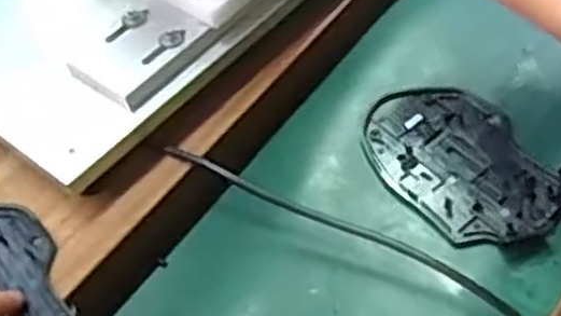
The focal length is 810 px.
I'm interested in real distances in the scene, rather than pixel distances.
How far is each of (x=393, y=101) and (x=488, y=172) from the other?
70 mm

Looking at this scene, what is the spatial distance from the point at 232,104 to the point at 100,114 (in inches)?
2.64

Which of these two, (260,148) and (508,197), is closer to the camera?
(508,197)

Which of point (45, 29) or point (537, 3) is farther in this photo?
point (45, 29)

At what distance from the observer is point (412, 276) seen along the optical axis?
385 millimetres

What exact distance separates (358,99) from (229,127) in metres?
0.080

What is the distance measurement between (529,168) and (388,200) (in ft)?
0.241

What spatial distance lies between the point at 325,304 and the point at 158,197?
0.099m

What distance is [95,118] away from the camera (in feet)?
1.359

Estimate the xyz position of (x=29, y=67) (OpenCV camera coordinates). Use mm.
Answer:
(-137, -50, 450)

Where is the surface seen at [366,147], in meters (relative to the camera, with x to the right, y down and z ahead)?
(0.046, -0.006, 0.433)

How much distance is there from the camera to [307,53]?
1.518ft

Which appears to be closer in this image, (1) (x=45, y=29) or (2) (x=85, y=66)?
(2) (x=85, y=66)

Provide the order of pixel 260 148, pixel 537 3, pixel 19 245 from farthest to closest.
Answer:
pixel 260 148, pixel 19 245, pixel 537 3

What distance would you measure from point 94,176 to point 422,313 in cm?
17.1

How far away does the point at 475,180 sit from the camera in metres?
0.406

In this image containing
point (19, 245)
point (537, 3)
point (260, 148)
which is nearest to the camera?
point (537, 3)

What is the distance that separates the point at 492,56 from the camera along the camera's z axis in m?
0.469

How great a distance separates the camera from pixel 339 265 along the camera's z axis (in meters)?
0.392

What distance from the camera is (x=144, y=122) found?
1.353 feet

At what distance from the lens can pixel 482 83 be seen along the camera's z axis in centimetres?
45.5

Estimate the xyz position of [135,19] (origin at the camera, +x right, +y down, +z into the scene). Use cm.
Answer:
(-7.7, -7.4, 43.6)

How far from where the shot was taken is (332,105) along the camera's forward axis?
0.460 meters
